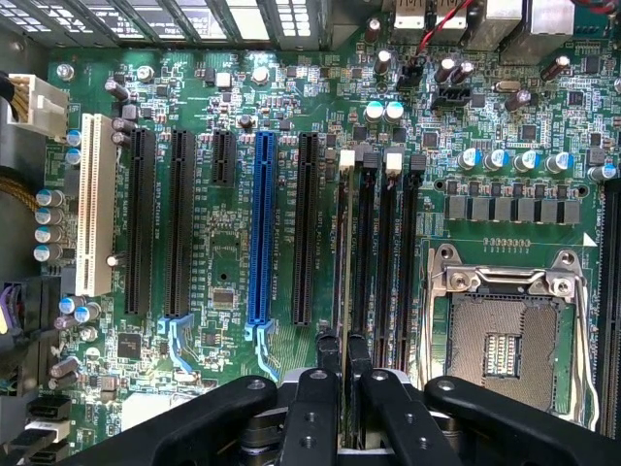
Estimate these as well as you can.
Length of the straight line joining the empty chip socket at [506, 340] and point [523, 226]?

~5.5 centimeters.

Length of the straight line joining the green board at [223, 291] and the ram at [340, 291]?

~5.8 centimeters.

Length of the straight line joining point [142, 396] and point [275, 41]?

~18.5 centimeters.

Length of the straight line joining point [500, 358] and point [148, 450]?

~16.3 centimeters.

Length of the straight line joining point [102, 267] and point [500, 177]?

~19.6 centimeters.

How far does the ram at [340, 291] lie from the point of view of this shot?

~18.5 centimeters.

